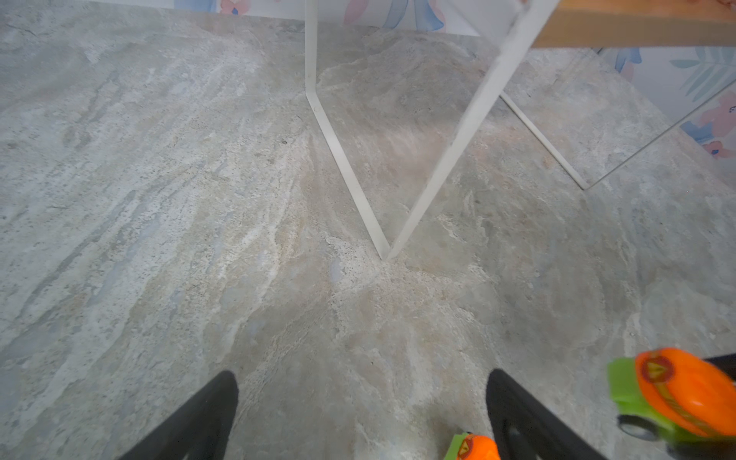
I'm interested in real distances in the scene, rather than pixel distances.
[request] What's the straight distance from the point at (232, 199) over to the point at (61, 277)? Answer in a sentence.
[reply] The estimated distance from the point at (61, 277) to the point at (232, 199) is 4.3 in.
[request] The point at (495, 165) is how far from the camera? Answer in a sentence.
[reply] In camera coordinates, the point at (495, 165) has a depth of 12.0 in.
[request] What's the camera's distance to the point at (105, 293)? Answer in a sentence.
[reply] The scene depth at the point at (105, 293) is 6.4 in.
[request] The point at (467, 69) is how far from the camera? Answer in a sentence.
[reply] The depth of the point at (467, 69) is 15.9 in.
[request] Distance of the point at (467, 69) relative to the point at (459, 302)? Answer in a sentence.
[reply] The real-world distance between the point at (459, 302) and the point at (467, 69) is approximately 14.2 in.
